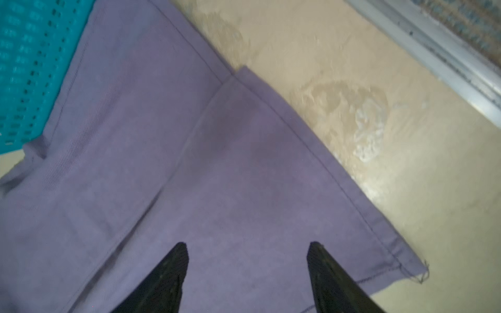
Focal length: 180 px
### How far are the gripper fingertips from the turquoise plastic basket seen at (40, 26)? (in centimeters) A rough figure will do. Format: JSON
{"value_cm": 27}

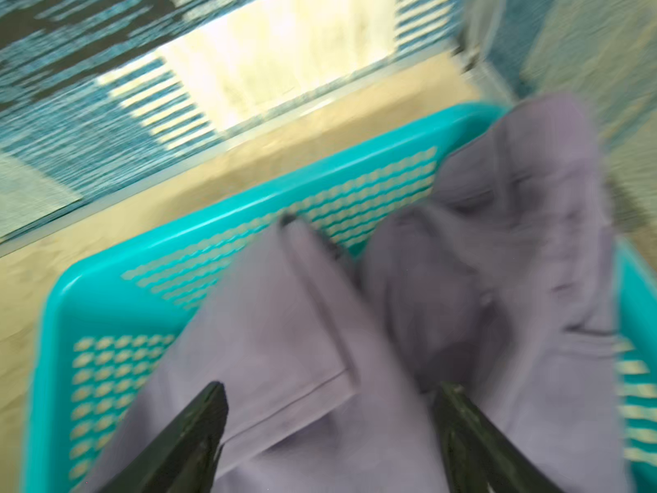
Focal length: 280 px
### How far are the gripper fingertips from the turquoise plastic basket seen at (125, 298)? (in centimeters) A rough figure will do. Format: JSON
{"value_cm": 21}

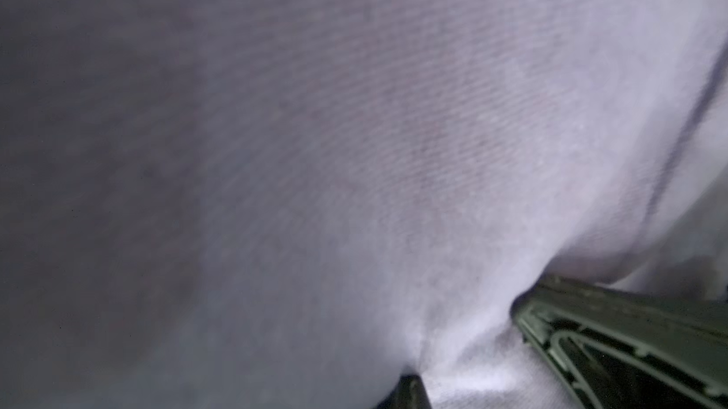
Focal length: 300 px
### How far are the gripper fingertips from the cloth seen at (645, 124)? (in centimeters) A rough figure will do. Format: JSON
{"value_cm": 10}

